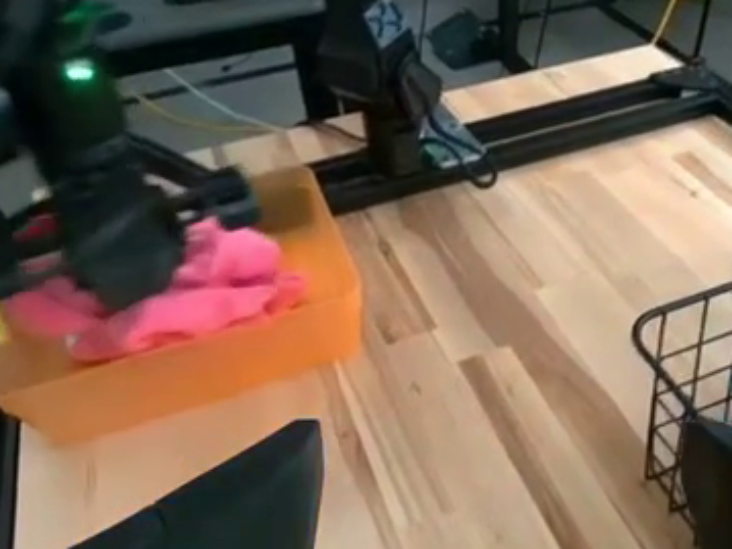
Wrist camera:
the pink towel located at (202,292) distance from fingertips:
16.0 in
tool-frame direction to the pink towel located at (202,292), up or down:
down
